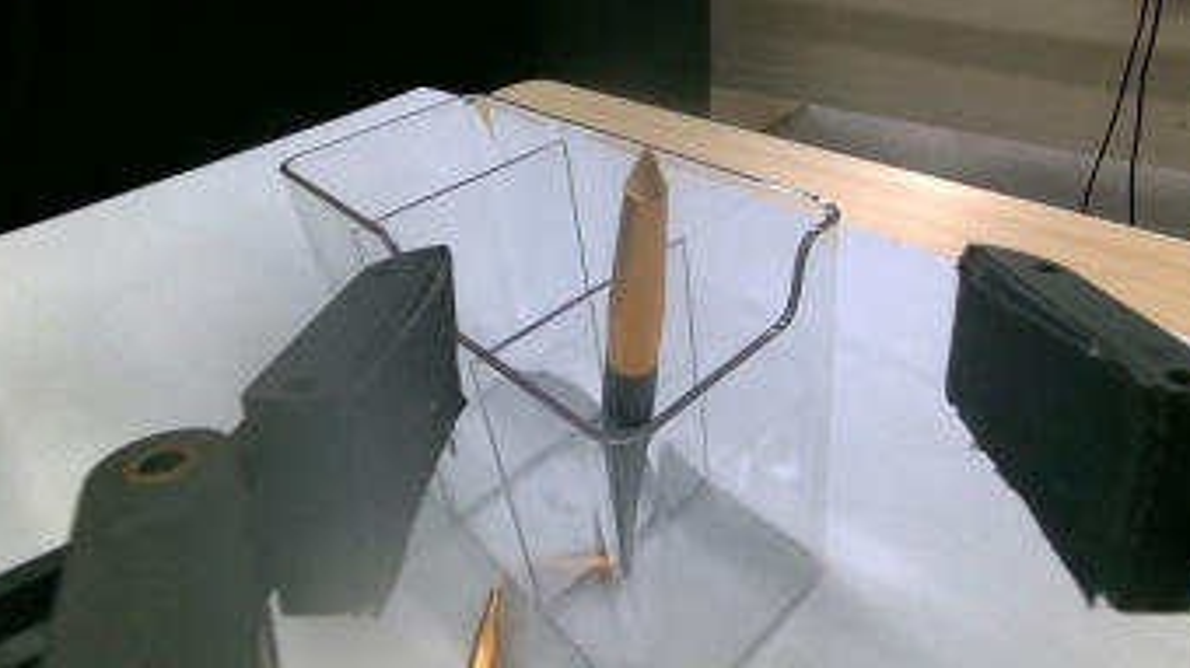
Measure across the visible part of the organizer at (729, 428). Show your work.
Actual size ≈ 11.6 cm
Edges: (541, 607), (565, 125)
Apparent size = sqrt((565 - 541)^2 + (607 - 125)^2) = 483 px
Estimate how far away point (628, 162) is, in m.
0.185
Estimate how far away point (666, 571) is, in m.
0.133
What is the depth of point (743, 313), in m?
0.168
